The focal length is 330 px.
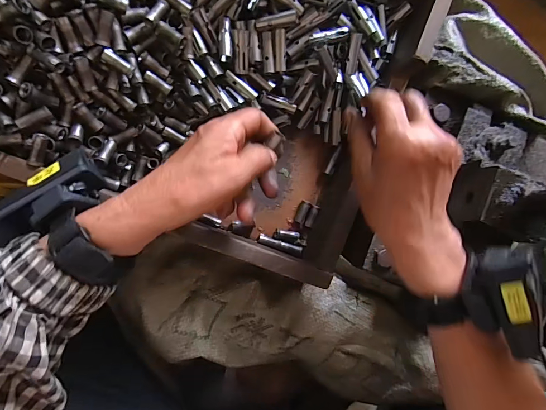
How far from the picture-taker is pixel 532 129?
358 millimetres

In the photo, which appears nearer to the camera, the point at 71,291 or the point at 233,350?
the point at 71,291

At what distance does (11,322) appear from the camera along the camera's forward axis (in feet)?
0.644

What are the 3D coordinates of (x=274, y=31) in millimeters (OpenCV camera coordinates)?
(1, -161, 304)

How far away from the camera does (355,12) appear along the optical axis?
1.029 ft

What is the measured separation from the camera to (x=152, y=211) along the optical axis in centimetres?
21.7

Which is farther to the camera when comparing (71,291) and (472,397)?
(472,397)

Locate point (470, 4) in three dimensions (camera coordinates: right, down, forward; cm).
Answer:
(21.3, -21.6, 36.1)

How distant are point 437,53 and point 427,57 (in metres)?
0.060

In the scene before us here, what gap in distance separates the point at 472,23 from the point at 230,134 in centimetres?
30.1

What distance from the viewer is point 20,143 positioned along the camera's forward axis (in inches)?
9.90

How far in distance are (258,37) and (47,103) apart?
188mm

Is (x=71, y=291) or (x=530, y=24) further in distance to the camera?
(x=530, y=24)

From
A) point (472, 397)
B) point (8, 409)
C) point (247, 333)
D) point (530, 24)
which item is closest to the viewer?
point (8, 409)

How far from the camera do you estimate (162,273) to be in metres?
0.337

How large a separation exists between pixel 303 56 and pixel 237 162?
0.516 ft

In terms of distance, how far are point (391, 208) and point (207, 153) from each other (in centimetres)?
14.3

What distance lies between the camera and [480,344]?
0.799 ft

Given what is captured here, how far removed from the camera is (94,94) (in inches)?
10.58

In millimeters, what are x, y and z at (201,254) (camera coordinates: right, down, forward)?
(-76, 52, 346)

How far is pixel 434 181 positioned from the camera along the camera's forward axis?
0.241 metres

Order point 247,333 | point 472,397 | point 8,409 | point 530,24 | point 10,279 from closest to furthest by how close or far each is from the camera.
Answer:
point 10,279
point 8,409
point 472,397
point 247,333
point 530,24

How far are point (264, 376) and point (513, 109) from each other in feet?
2.310
